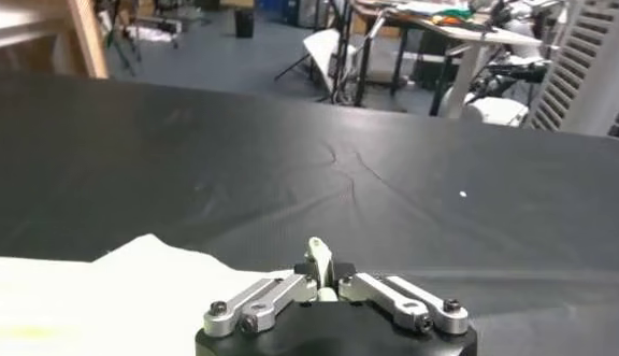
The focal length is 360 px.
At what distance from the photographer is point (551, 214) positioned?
320mm

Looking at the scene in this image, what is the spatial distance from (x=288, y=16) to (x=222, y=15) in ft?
3.992

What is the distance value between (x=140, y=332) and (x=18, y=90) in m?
0.427

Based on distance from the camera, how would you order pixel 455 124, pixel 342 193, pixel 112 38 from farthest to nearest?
pixel 112 38
pixel 455 124
pixel 342 193

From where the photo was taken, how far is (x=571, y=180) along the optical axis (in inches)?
15.05

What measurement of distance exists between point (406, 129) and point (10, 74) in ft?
1.800

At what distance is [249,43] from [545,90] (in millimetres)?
4141

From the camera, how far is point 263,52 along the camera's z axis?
14.268 feet

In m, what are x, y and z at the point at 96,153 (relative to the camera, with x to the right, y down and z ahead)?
(-0.203, -0.023, 0.333)

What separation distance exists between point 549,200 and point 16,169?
1.599 feet

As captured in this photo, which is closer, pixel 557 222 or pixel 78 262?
pixel 78 262

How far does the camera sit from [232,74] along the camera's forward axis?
3378 mm

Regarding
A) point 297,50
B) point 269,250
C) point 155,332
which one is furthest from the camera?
point 297,50

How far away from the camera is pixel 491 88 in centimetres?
179.1

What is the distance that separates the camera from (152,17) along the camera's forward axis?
462.4cm

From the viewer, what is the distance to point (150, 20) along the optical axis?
14.953 feet

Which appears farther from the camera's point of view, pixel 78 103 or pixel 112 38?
pixel 112 38

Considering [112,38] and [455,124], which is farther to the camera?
[112,38]

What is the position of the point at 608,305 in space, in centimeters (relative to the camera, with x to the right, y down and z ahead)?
(19.8, 8.5, 23.3)

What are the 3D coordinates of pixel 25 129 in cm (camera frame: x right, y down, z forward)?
(-29.4, -5.0, 36.0)

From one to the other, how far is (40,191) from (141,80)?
3.071 metres

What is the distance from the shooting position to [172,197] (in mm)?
287

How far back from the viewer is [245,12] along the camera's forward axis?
16.166 ft
